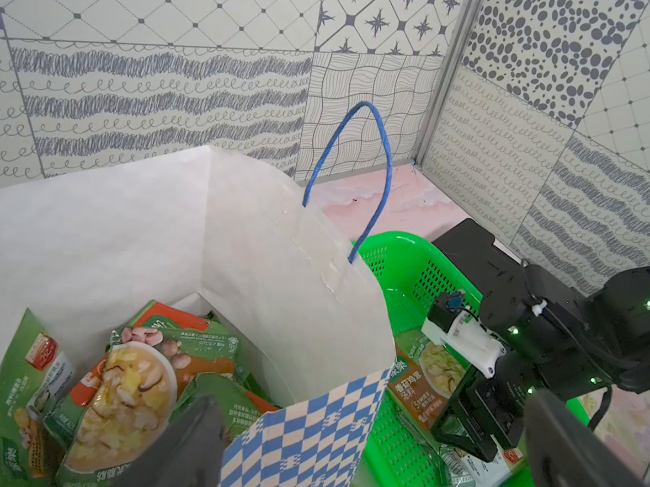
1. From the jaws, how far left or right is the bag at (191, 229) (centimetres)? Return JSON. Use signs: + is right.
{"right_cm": -19.2}
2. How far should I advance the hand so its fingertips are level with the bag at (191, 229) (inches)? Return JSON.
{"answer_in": 10.9}
